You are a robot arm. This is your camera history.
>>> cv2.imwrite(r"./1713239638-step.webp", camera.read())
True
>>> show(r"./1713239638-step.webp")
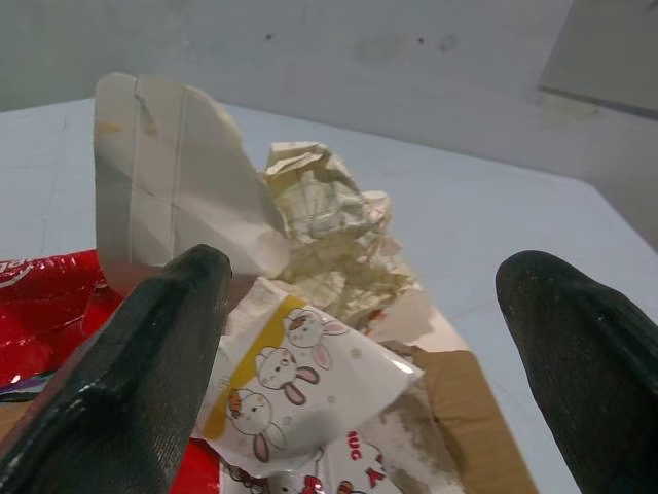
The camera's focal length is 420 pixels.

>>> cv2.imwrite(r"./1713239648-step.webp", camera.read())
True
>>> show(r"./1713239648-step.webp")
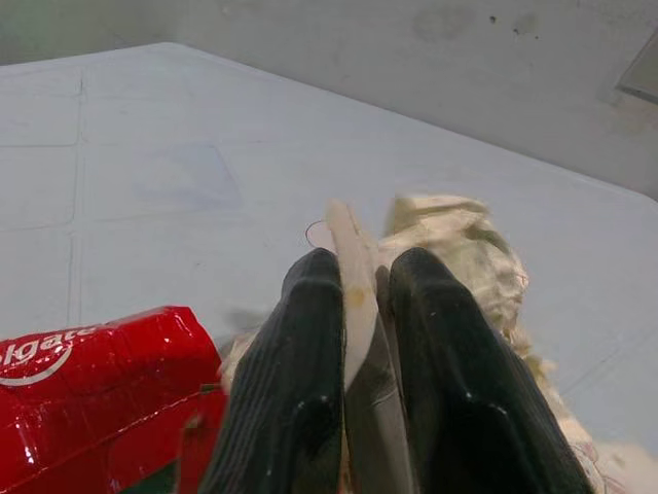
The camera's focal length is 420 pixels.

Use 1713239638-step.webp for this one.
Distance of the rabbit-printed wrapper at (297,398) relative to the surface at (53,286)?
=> 14 centimeters or so.
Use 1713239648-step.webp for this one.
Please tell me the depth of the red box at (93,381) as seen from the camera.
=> Somewhere near 14 centimeters.
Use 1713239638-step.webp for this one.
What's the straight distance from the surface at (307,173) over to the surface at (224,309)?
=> approx 10 centimeters
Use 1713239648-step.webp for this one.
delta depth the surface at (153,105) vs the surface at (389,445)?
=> 35 centimeters behind.
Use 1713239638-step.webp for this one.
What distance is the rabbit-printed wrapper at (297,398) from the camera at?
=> Somewhere near 14 centimeters.
